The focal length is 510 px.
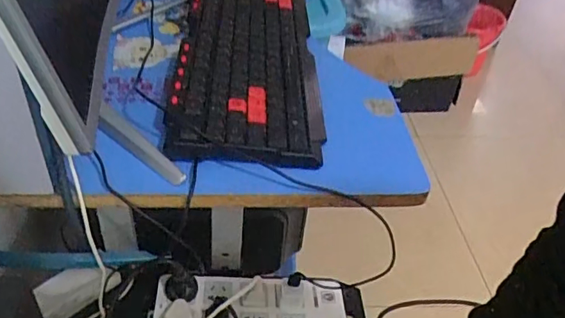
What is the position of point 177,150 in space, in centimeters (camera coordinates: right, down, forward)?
(-9.4, -0.8, 45.8)

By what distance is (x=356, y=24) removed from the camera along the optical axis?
4.665 ft

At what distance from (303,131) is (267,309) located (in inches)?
9.48

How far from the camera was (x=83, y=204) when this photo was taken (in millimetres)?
426

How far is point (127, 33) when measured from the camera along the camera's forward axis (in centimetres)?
64.4

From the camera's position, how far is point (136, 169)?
46.9 cm

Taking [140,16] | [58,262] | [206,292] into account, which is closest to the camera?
[58,262]

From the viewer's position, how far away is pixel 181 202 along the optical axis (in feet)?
1.442

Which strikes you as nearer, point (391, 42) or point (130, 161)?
point (130, 161)

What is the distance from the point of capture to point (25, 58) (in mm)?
268

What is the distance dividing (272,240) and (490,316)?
54.0 centimetres

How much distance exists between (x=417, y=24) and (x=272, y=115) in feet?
3.614

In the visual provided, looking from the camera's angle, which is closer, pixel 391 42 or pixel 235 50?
pixel 235 50

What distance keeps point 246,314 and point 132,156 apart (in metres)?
0.246

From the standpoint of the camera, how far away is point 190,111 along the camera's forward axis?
1.584 feet

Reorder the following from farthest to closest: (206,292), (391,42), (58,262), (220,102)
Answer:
(391,42) → (206,292) → (220,102) → (58,262)

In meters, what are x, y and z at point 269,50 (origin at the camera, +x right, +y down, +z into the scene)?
(-0.015, -0.123, 0.586)

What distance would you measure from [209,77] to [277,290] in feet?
0.891

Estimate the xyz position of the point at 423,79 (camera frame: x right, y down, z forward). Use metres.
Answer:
(0.416, -0.236, 1.565)

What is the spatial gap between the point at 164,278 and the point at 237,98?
0.251 metres

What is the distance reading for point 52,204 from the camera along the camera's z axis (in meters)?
0.427

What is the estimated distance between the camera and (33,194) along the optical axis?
417 millimetres

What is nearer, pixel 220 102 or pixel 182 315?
pixel 220 102
